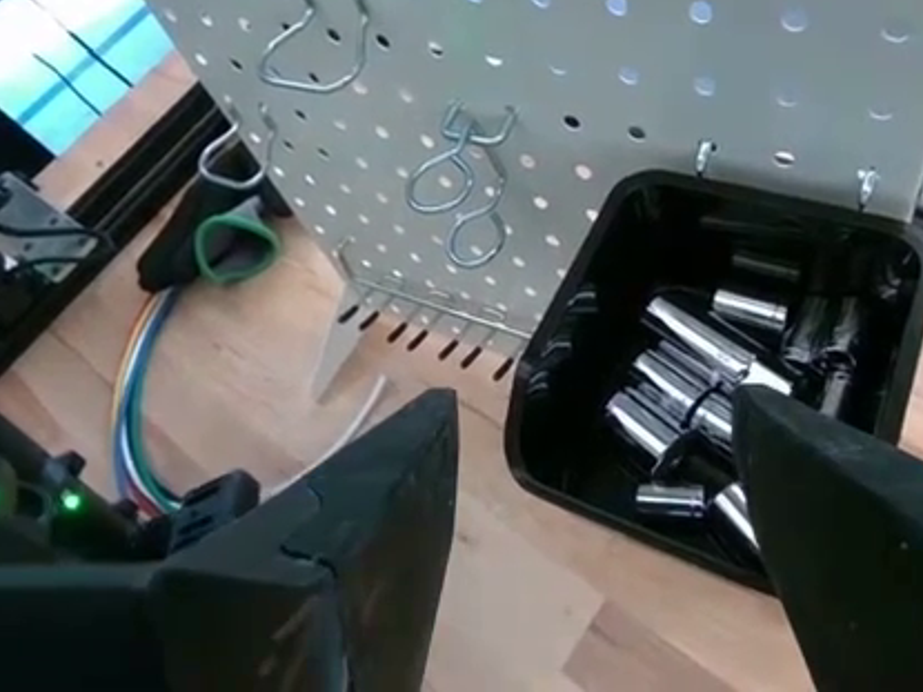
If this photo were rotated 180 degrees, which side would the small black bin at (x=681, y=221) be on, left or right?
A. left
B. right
A. left
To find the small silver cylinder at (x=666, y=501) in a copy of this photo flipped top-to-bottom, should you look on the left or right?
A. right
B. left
A. right
